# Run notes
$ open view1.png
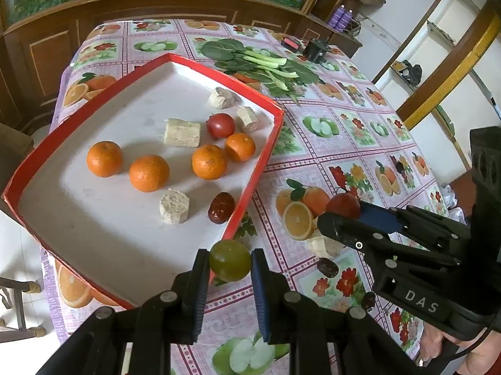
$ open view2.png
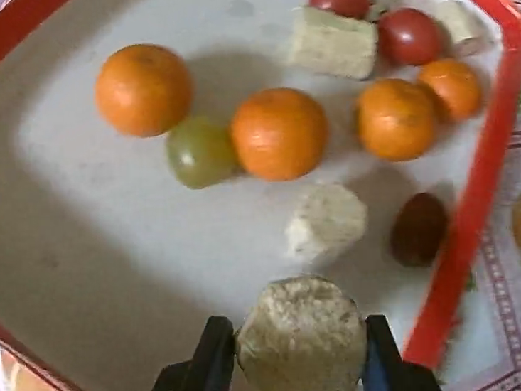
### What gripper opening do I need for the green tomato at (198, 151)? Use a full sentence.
Width-wise, the green tomato at (198, 151) comes in at 22 millimeters.

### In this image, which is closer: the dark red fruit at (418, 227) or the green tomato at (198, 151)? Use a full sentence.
Comparing the dark red fruit at (418, 227) and the green tomato at (198, 151), the smaller distance from the camera belongs to the green tomato.

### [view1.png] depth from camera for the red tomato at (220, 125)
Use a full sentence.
Relative to the camera, the red tomato at (220, 125) sits at a depth of 229 millimeters.

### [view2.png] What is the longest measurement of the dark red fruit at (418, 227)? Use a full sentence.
Tip to tip, the dark red fruit at (418, 227) measures about 32 millimeters.

